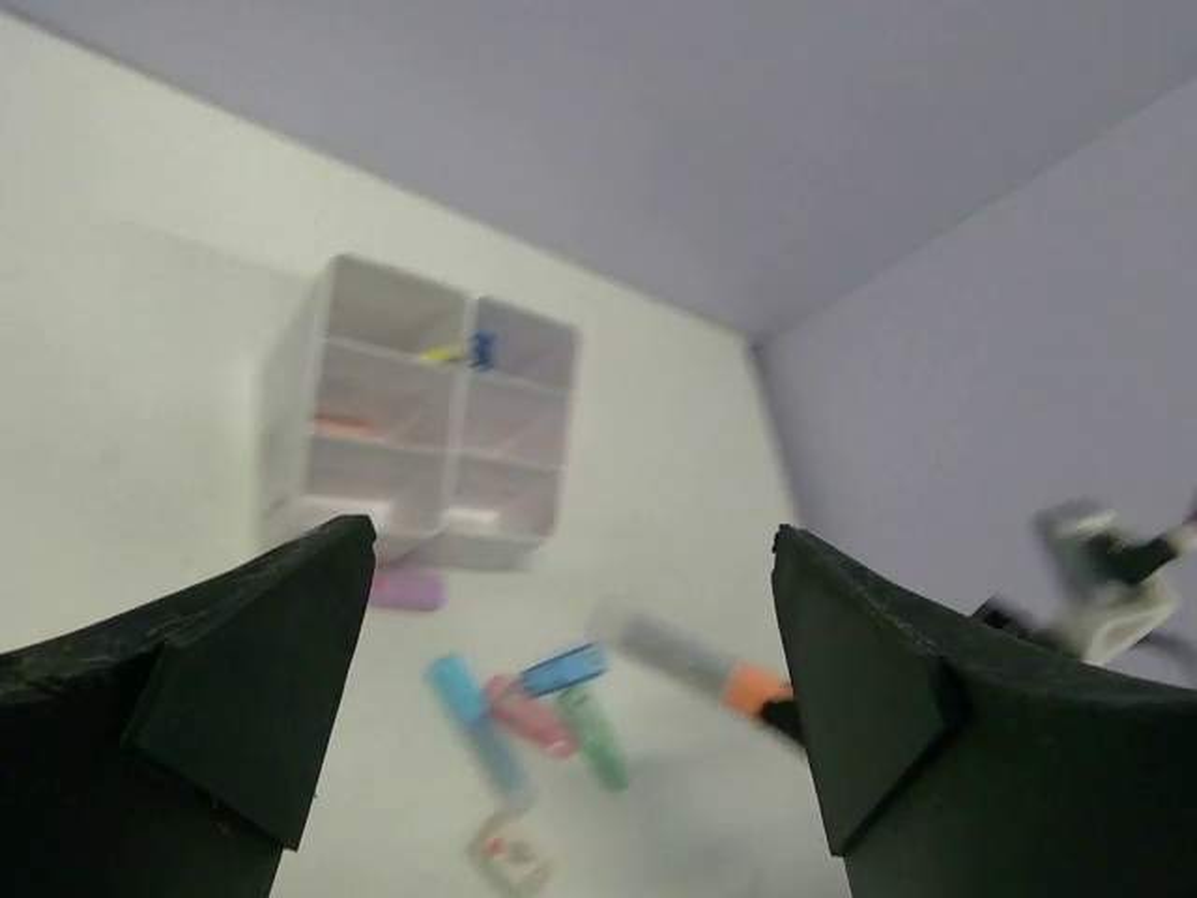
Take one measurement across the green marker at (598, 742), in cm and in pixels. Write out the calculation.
Real span ≈ 8.5 cm
Edges: (570, 689), (623, 788)
Apparent span = √((623 - 570)² + (788 - 689)²) = 112 px
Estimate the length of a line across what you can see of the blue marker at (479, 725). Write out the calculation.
Real span ≈ 11.9 cm
Edges: (438, 659), (530, 806)
Apparent span = √((530 - 438)² + (806 - 659)²) = 173 px
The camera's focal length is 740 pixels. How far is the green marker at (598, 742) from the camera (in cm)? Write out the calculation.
Distance = focal length × real span / apparent span = 740 × 8.5 / 112 = 56.2 cm
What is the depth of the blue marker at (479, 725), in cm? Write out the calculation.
Distance = focal length × real span / apparent span = 740 × 11.9 / 173 = 50.9 cm
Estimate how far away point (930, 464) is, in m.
0.834
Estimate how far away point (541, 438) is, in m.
0.556
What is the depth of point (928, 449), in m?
0.838
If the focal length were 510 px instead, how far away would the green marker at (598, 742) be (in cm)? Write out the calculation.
Distance = focal length × real span / apparent span = 510 × 8.5 / 112 = 38.7 cm
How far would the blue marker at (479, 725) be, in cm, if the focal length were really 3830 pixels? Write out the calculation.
Distance = focal length × real span / apparent span = 3830 × 11.9 / 173 = 263.5 cm
